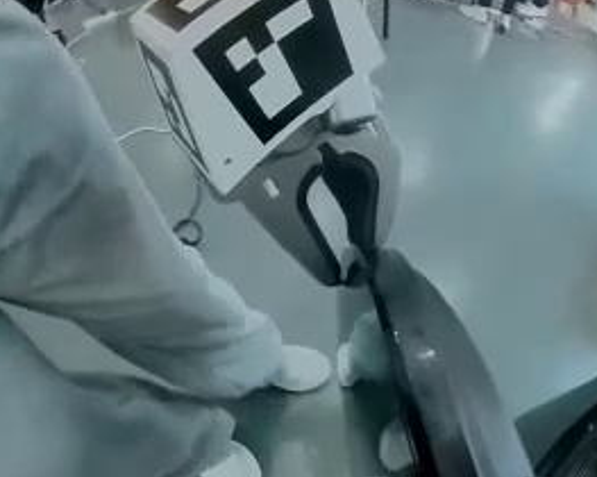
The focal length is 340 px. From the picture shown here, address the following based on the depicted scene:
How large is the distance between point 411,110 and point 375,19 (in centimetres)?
95.7

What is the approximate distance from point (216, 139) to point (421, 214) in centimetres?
107.3

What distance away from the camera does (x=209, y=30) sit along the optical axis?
0.12 metres

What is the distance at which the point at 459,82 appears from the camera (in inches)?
66.84

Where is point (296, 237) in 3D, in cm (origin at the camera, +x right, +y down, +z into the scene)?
(-0.1, -0.1, 22.8)

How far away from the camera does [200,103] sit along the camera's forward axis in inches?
5.31

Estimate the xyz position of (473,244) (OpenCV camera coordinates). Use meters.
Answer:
(0.557, 0.003, 1.029)

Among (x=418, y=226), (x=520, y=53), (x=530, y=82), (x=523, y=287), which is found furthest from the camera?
(x=520, y=53)

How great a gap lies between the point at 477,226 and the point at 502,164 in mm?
410

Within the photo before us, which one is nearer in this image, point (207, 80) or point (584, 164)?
point (207, 80)

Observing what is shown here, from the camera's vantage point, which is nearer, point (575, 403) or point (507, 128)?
point (575, 403)

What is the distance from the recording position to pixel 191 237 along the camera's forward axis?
1147 millimetres

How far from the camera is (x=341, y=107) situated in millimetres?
167

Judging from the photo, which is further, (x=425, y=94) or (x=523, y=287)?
(x=425, y=94)

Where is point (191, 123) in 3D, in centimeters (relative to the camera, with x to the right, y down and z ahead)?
(-4.1, -4.2, 13.9)

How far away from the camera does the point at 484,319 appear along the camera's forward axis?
0.86m

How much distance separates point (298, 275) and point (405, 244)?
343 mm

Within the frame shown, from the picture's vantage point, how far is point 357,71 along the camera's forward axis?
0.15m

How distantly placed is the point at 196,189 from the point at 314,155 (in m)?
1.13

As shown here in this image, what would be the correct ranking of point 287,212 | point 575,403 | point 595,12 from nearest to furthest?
point 287,212, point 575,403, point 595,12

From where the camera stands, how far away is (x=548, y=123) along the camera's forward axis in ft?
4.84

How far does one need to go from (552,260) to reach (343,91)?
3.794 feet

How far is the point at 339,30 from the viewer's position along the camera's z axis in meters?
0.14
